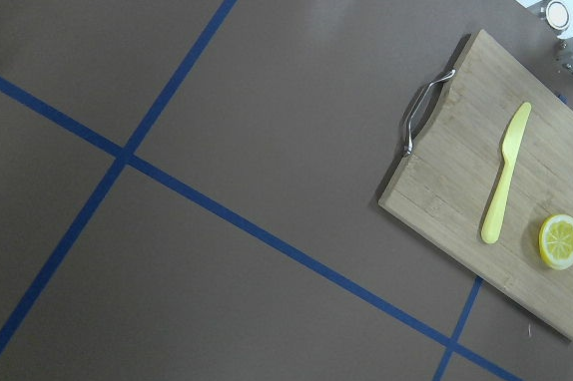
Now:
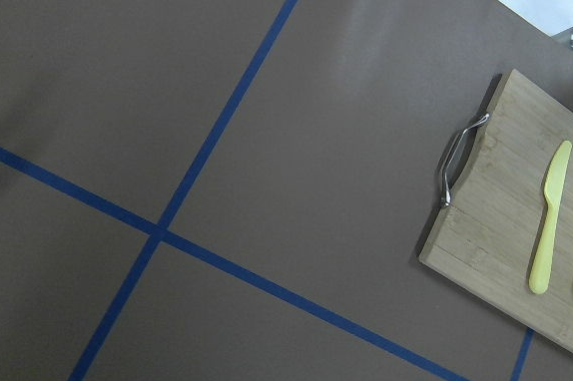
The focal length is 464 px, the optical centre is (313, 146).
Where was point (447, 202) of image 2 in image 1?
[409, 151]
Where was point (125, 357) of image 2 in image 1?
[85, 273]
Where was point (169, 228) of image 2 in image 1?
[135, 153]
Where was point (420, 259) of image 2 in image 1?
[380, 203]
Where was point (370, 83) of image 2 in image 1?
[343, 30]
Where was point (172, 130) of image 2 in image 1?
[143, 56]
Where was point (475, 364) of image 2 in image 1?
[425, 306]
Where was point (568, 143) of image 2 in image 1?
[528, 104]
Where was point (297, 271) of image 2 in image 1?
[260, 205]
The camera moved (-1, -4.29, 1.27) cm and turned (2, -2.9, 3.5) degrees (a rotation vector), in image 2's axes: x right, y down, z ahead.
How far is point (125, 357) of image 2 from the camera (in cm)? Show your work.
Match in image 1: (85, 273)
Lens distortion: small
With the camera's turn undone = (85, 273) rotated by (-2, 2.9, -3.5) degrees = (120, 300)
Parallax in y = 300 − 357 = -57 px
Pixels from centre = 300 − 146 = 154 px
Depth = (focal length × move down − pixels from centre × move ahead) ÷ parallax = (464 × (-4.29) − 154 × 1.27) ÷ (-57) = (-1990.56 − 195.58) ÷ (-57) = -2186.14 ÷ (-57) = 38.4 cm
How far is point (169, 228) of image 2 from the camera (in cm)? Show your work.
Match in image 1: (135, 153)
Lens distortion: small
With the camera's turn undone = (135, 153) rotated by (-2, 2.9, -3.5) degrees = (162, 179)
Parallax in y = 179 − 228 = -49 px
Pixels from centre = 179 − 146 = 33 px
Depth = (focal length × move down − pixels from centre × move ahead) ÷ parallax = (464 × (-4.29) − 33 × 1.27) ÷ (-49) = (-1990.56 − 41.91) ÷ (-49) = -2032.47 ÷ (-49) = 41.5 cm
